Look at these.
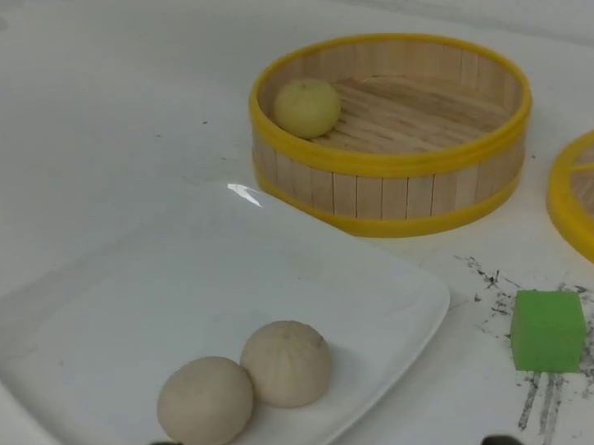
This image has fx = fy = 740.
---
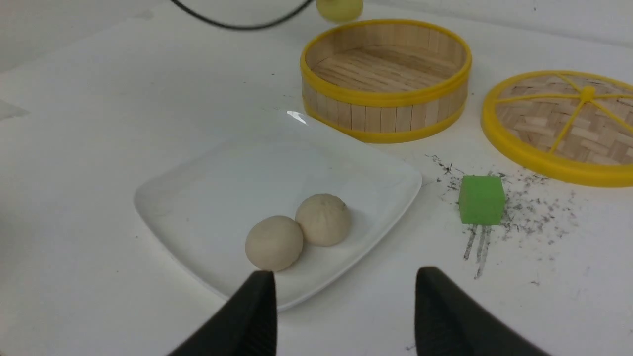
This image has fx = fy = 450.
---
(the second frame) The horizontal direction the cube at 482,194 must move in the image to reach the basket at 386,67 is left.
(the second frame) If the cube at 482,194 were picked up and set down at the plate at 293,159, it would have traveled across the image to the left.
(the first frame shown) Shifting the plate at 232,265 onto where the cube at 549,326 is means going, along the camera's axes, 7.5in right, 1.6in down and 4.2in back.
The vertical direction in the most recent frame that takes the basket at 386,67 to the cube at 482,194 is down.
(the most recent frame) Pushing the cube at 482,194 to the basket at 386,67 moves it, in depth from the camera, farther
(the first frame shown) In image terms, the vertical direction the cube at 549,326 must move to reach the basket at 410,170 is up.
